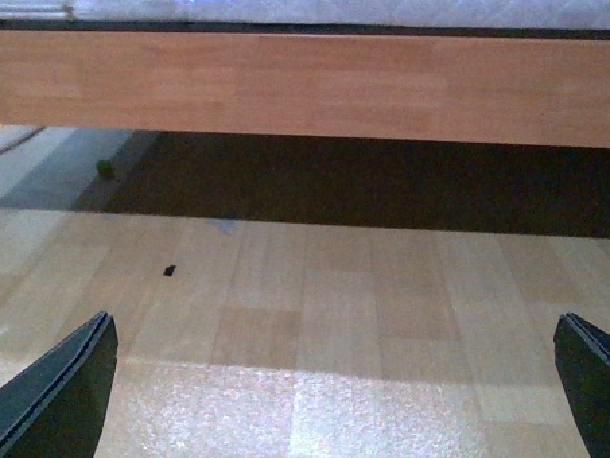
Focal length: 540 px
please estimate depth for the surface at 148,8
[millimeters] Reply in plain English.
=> The camera is 856 millimeters from the surface at 148,8.
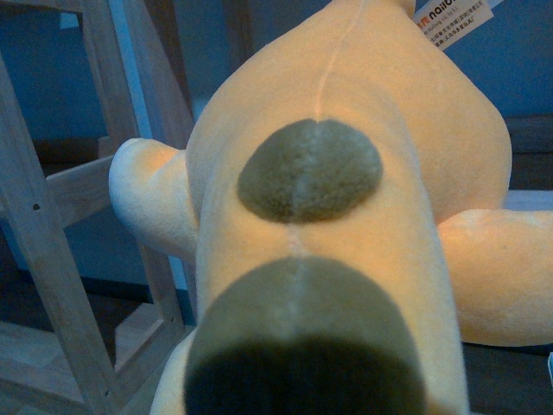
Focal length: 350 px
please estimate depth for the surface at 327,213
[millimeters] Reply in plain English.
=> The camera is 67 millimeters from the surface at 327,213.
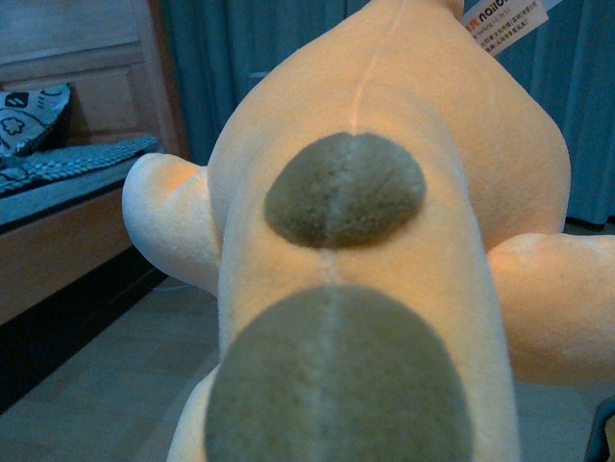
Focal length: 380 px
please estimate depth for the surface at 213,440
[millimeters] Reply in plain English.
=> The camera is 62 millimeters from the surface at 213,440.
